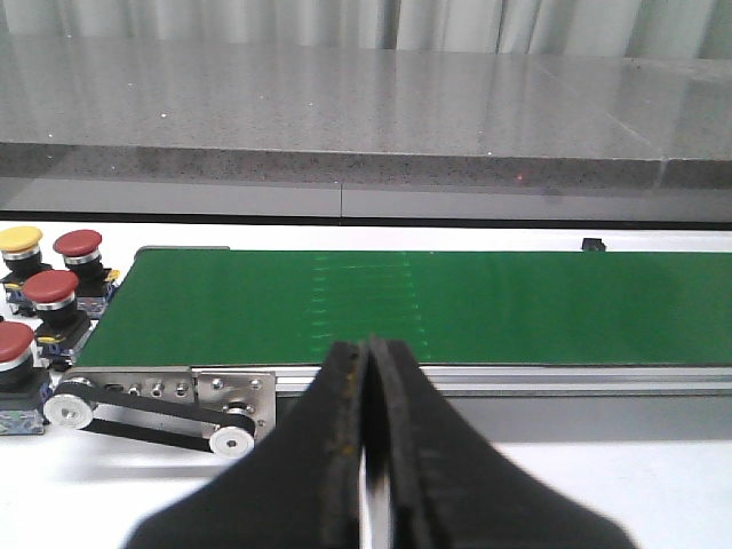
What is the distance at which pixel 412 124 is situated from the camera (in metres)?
0.73

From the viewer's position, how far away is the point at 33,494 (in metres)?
0.35

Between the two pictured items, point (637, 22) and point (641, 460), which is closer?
point (641, 460)

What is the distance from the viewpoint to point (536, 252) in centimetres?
50.2

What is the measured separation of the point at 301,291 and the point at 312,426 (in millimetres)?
357

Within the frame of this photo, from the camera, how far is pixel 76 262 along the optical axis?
0.48m

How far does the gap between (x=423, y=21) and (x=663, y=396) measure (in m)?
0.97

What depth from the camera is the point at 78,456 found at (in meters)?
0.38

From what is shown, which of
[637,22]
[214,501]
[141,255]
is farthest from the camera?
[637,22]

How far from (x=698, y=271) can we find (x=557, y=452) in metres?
0.21

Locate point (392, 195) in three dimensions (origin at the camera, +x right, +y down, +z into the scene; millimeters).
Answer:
(31, -65, 668)

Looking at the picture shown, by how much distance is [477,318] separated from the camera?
1.359ft

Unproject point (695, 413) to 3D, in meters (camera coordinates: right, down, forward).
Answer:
(0.254, 0.127, 0.436)

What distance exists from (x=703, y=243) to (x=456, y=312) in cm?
42.2

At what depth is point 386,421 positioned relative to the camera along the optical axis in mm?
91

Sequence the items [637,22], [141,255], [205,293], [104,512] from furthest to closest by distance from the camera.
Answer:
1. [637,22]
2. [141,255]
3. [205,293]
4. [104,512]

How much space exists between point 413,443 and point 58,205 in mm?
695

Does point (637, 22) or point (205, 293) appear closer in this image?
point (205, 293)

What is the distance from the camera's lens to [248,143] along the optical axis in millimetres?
641

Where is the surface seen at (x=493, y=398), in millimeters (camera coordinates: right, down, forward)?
(93, 109, 412)

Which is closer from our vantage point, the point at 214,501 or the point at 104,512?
the point at 214,501

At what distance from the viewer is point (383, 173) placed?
2.117 ft

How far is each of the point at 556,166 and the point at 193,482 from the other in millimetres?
496
